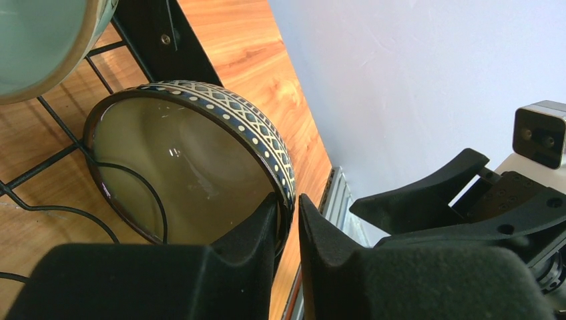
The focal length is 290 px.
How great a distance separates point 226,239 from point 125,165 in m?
0.102

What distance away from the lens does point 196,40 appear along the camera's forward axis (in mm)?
170

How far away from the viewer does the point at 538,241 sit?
176 millimetres

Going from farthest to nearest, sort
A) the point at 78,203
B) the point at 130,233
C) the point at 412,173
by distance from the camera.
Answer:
1. the point at 412,173
2. the point at 130,233
3. the point at 78,203

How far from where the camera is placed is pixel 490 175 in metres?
0.237

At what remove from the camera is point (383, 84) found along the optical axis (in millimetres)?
540

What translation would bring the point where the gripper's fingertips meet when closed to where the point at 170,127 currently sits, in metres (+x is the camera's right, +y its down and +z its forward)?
(-0.061, -0.037, 0.001)

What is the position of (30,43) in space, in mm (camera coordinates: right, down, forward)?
(-91, -42, 100)

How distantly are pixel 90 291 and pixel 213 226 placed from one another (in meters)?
0.142

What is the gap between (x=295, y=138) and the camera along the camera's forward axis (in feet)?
1.482

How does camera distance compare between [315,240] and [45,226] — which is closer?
[315,240]

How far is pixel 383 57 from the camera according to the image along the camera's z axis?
1.699 feet

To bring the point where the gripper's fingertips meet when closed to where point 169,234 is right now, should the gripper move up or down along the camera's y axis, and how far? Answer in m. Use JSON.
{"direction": "down", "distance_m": 0.025}

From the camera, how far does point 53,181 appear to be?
0.149 meters

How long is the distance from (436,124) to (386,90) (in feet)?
0.390

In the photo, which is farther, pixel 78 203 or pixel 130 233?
pixel 130 233

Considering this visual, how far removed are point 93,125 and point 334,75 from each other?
48.4cm

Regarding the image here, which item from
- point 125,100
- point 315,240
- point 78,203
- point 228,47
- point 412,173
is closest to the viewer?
point 315,240

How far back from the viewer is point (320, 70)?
55.7cm

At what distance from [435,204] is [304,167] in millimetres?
247

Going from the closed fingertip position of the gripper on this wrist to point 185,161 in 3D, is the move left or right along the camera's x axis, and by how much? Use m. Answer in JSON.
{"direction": "left", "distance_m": 0.057}

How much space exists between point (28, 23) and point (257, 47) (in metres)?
0.323

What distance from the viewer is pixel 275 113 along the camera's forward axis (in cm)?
40.7

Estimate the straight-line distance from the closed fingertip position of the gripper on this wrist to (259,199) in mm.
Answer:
15

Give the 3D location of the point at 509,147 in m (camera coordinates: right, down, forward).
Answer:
(0.415, -0.029, 0.533)

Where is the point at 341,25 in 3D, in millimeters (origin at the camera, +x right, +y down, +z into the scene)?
(95, -245, 510)
